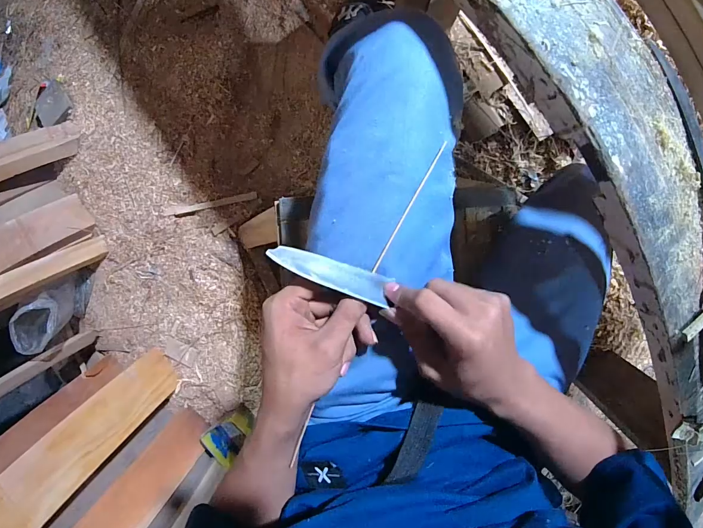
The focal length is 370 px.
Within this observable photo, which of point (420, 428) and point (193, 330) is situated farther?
point (193, 330)

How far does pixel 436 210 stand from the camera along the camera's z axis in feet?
1.030

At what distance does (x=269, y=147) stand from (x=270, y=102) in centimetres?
11.6

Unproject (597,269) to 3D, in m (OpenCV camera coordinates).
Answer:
(0.335, 0.008, 0.419)

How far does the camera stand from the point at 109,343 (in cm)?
89.0

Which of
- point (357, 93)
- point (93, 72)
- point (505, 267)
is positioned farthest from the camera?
point (93, 72)

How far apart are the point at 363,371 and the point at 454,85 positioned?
277mm

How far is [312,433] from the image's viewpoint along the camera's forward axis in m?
0.334

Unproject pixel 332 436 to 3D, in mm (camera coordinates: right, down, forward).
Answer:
(-19, 167, 329)

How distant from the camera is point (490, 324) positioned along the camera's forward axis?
0.258 meters

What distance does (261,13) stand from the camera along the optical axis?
2.485ft

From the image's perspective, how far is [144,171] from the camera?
815 millimetres

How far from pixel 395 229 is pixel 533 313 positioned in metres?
0.205

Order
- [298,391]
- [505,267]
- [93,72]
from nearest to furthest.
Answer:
[298,391] → [505,267] → [93,72]

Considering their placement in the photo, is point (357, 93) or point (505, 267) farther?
point (505, 267)

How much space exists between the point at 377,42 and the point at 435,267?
8.33 inches

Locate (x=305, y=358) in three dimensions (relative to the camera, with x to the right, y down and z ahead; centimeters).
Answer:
(-3.4, 7.0, 26.8)

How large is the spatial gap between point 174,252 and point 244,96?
41.8 cm

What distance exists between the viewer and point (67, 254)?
29.44 inches

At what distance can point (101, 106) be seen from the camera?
0.818m

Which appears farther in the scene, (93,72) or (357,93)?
(93,72)

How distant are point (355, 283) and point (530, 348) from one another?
0.228 metres

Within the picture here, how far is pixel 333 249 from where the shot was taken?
0.315 meters
